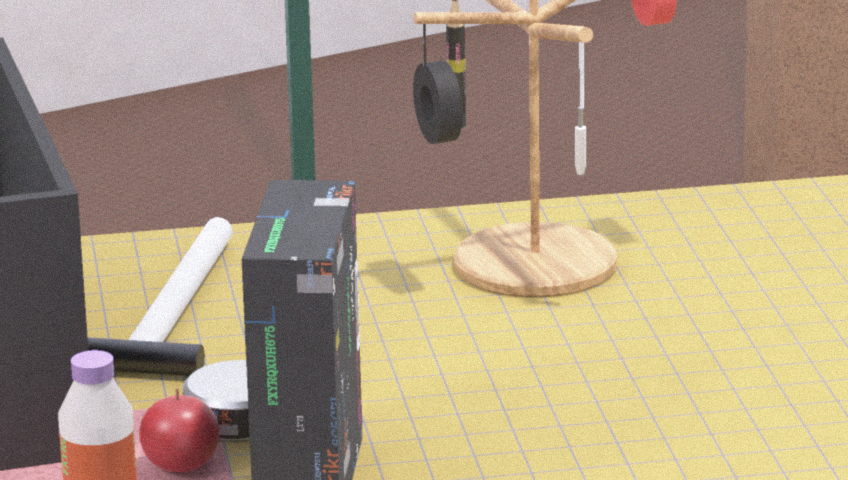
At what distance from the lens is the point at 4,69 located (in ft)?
8.426

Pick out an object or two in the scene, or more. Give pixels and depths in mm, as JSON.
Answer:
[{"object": "bottle", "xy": [96, 423], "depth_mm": 2222}, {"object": "hammer", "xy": [166, 313], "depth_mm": 2589}]

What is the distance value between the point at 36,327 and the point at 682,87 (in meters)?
3.238

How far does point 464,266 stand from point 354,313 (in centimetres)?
36.0

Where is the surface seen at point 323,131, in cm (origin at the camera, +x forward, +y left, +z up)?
(530.2, 17.2, 18.6)

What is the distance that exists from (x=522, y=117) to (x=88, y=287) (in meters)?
2.699

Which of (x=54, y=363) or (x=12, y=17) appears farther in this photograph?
(x=12, y=17)

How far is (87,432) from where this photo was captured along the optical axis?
7.295 feet

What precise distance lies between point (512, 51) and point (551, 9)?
303.9 cm

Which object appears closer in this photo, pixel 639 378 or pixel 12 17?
pixel 639 378

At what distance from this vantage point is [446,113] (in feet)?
8.510

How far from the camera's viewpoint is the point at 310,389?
2.233m

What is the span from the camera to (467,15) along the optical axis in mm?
2607

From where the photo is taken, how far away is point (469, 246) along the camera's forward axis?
2.731 metres

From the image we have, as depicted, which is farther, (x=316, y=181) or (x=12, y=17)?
(x=12, y=17)

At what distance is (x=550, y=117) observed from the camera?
5.343 metres

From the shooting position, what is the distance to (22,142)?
2504 millimetres

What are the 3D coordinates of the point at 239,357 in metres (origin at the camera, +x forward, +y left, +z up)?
(2.558, 0.153, -0.097)
